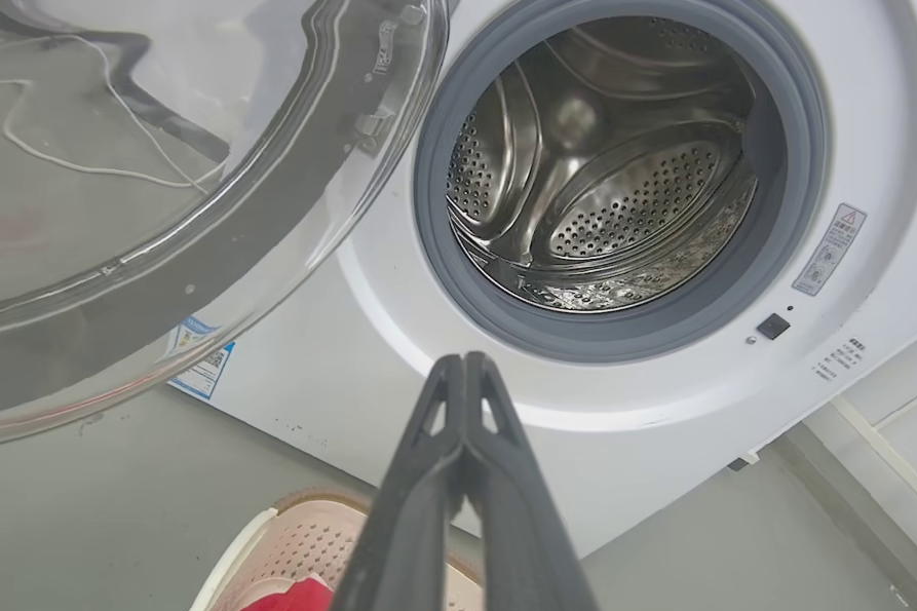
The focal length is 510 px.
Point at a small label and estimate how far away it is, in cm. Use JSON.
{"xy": [848, 218], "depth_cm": 41.9}
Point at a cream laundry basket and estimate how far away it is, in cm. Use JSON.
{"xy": [296, 541], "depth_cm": 49.7}
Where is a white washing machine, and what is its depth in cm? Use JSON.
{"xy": [893, 172], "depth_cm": 39.1}
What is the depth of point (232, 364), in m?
0.56
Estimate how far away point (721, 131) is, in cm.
73.8
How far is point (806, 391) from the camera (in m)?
0.50
